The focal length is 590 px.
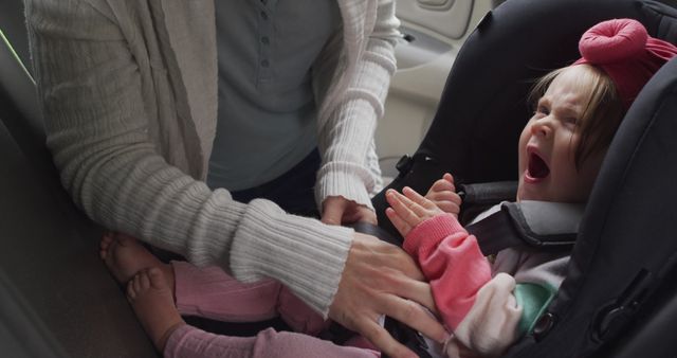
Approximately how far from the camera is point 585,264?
70cm

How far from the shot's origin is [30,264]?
51 centimetres

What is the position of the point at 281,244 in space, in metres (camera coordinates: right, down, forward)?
(-0.07, 0.08, 0.75)

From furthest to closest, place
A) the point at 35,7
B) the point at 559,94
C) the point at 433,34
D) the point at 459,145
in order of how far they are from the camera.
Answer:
the point at 433,34 > the point at 459,145 > the point at 559,94 > the point at 35,7

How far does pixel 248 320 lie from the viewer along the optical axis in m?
1.01

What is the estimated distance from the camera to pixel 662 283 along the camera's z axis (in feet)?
2.36

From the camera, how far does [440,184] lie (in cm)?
100

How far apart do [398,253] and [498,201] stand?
292 mm

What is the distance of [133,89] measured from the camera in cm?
79

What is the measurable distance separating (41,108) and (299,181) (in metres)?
0.51

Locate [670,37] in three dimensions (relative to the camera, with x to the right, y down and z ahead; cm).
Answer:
(50, -21, 88)

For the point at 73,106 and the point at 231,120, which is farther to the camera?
the point at 231,120

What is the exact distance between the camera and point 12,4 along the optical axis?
87 cm

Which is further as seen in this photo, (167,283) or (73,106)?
(167,283)

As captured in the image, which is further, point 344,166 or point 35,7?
point 344,166

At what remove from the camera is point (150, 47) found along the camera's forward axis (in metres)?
0.78

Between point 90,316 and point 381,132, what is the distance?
1.48 metres

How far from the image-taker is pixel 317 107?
1.07 meters

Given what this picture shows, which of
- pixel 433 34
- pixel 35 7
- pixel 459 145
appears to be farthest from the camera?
pixel 433 34

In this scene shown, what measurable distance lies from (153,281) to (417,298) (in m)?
0.43

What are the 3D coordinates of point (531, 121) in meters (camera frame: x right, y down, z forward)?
(0.31, -0.09, 0.93)

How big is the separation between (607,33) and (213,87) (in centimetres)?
57

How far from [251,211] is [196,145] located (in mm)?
197
